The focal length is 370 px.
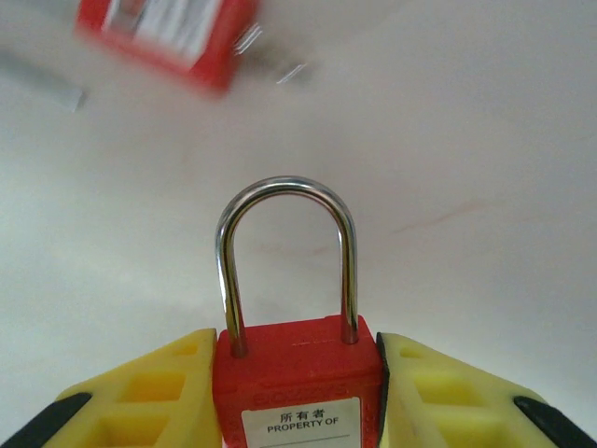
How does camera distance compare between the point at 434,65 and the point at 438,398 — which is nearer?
the point at 438,398

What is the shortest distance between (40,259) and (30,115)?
0.06m

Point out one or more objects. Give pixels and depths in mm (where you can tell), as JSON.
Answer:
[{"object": "key", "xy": [163, 38], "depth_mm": 109}, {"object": "red padlock", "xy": [298, 369], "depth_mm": 76}, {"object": "steel shackle", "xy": [284, 191]}]

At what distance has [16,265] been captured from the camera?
0.15m

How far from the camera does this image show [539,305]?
147 millimetres

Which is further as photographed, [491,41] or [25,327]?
[25,327]

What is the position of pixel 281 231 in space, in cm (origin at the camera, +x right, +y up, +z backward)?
(-0.6, -0.3, -14.3)

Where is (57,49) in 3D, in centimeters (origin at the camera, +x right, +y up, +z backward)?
(-8.6, 6.3, -13.0)

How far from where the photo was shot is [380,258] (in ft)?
0.47

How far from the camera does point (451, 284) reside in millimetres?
146

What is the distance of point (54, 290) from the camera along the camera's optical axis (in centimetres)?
15.0

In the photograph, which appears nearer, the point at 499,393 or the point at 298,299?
the point at 499,393

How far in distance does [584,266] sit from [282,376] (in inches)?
5.37

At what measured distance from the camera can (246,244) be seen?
0.472ft

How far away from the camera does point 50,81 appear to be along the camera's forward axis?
5.20 inches

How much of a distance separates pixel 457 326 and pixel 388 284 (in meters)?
0.04

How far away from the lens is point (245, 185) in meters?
0.14
